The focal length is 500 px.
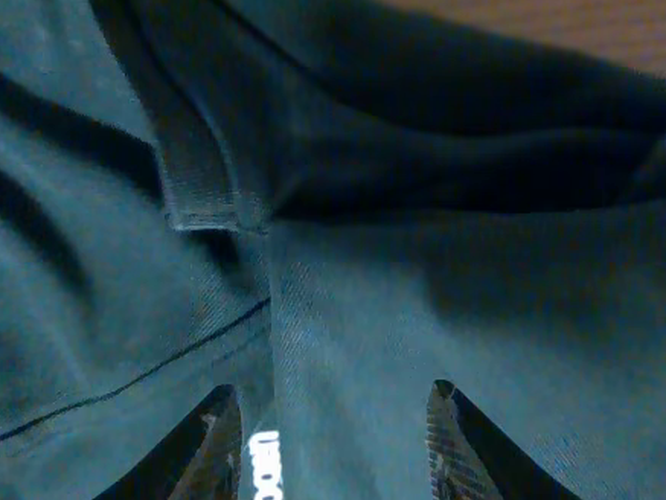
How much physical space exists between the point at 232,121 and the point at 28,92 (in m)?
0.052

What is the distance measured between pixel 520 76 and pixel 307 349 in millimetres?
94

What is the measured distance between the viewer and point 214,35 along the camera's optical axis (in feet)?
0.403

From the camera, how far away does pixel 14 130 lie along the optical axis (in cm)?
12.3

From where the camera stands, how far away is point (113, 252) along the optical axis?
133 mm

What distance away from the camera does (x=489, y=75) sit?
0.432ft

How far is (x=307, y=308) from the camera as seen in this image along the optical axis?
0.134 m

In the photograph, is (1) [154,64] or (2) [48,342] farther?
(2) [48,342]

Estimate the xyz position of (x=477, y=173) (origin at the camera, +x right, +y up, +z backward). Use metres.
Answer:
(0.040, 0.021, -0.136)

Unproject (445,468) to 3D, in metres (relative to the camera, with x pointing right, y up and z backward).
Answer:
(0.018, -0.036, -0.081)

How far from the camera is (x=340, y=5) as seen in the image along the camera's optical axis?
0.126 metres

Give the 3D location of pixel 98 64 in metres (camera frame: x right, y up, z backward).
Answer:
(-0.058, 0.046, -0.120)

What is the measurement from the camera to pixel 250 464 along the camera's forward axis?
15.6 centimetres

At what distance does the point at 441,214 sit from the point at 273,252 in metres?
0.047

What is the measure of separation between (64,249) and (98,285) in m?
0.013

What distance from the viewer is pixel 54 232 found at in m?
0.131

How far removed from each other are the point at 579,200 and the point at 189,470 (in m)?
0.124

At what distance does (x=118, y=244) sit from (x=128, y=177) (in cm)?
1.9

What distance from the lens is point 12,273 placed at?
0.438 ft
